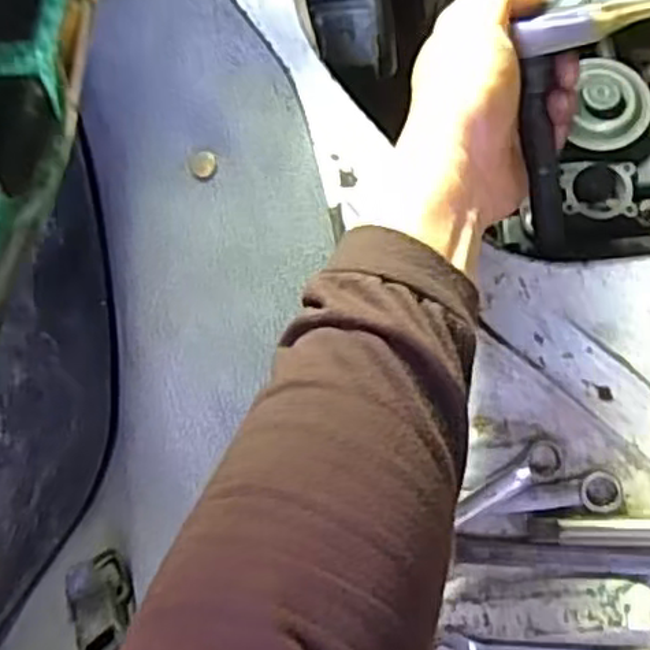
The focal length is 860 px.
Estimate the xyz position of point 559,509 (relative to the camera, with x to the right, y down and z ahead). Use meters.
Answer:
(0.127, 0.098, 0.466)

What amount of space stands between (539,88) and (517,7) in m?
0.051

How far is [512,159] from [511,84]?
0.118ft

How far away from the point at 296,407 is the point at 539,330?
187mm

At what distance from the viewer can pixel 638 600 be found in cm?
45.7

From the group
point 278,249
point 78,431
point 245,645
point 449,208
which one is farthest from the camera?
point 78,431

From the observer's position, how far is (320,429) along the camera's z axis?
322mm

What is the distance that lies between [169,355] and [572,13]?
282mm

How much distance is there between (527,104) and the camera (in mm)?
442

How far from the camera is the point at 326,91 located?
48.7cm

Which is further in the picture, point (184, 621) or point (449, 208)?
point (449, 208)

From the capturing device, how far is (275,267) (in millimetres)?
479

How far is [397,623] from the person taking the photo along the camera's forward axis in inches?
12.05

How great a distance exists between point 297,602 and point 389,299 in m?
0.121

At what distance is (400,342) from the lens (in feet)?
1.113

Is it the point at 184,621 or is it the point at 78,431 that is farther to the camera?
the point at 78,431

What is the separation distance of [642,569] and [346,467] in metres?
0.227

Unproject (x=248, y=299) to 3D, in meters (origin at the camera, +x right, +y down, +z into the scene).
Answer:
(-0.042, -0.016, 0.479)

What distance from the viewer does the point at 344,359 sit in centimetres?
33.8

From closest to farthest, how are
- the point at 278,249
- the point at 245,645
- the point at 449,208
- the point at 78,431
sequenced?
the point at 245,645
the point at 449,208
the point at 278,249
the point at 78,431

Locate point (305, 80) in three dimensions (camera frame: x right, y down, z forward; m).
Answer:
(-0.011, -0.142, 0.485)

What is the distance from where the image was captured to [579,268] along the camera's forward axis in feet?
1.527
